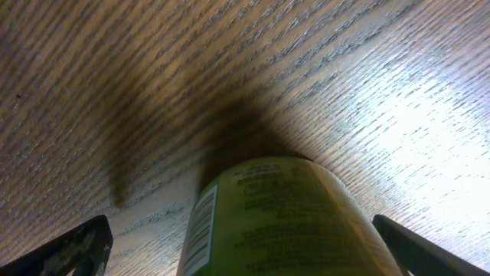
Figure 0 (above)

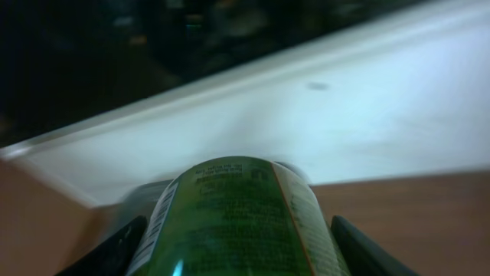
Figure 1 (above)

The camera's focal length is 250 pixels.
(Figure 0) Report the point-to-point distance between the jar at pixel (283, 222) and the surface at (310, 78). Roughly 4.9 centimeters.
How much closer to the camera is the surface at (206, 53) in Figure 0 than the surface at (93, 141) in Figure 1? 68.8 centimeters.
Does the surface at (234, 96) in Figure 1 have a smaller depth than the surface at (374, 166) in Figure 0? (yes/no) No.
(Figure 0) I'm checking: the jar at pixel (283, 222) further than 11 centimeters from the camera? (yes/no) No.
